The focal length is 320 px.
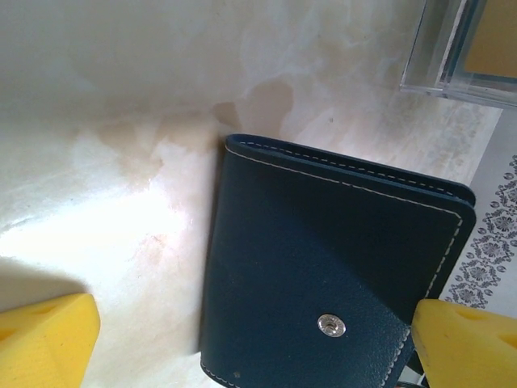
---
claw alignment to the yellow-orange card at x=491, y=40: right by 5 in; up by 3 in
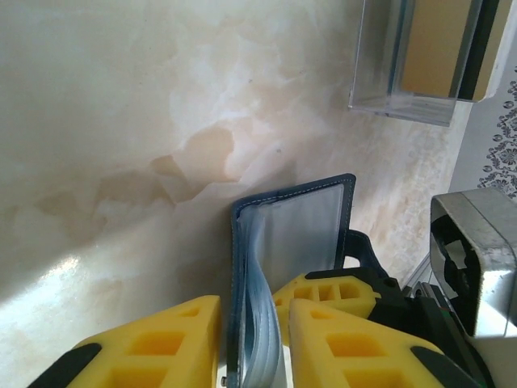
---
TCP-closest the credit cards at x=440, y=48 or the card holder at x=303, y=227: the card holder
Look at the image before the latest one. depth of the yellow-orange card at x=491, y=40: 6 in
